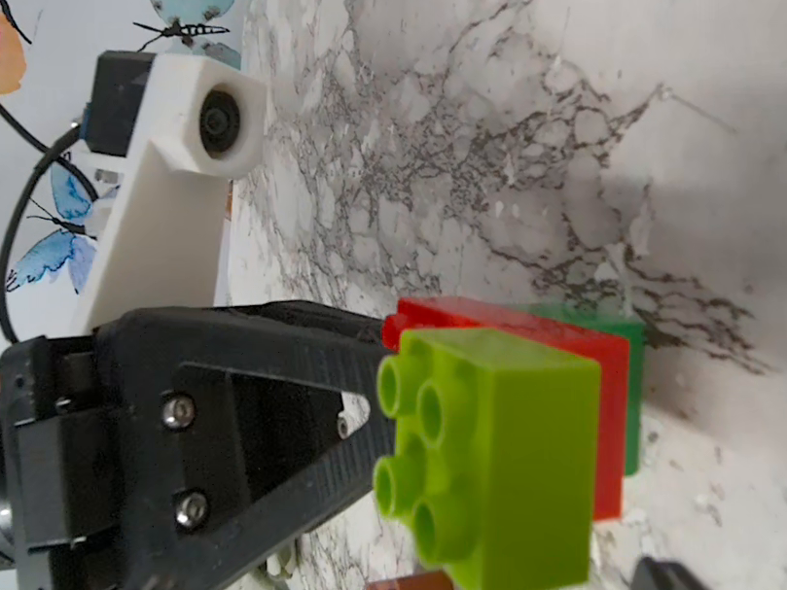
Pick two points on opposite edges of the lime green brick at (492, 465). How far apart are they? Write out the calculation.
Real size: about 3.3 cm
Edges: (380, 459), (594, 471)
Size in pixels = sqrt((594 - 380)^2 + (471 - 459)^2) = 214 px
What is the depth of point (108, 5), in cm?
63.8
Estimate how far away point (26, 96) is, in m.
0.64
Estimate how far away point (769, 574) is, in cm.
11.4
